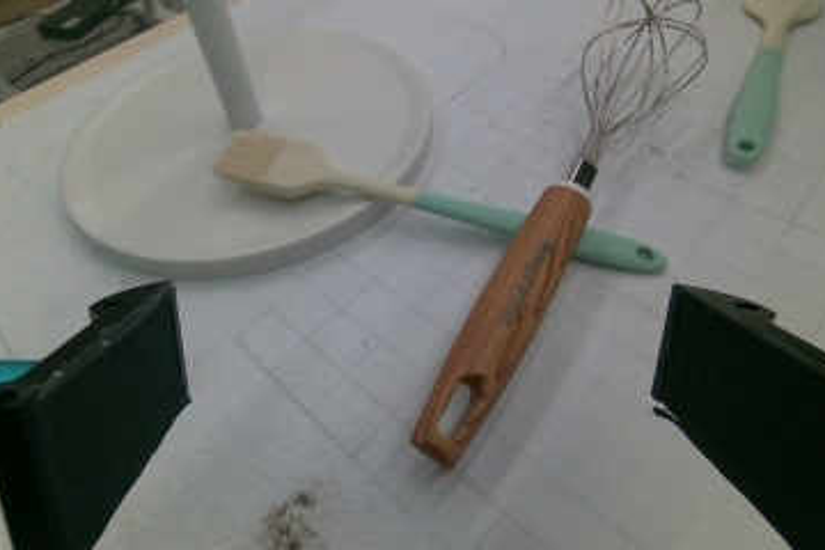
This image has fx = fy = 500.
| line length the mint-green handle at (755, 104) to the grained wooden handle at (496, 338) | 21cm |
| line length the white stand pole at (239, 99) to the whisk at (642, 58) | 24cm |
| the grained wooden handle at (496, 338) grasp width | 2cm |
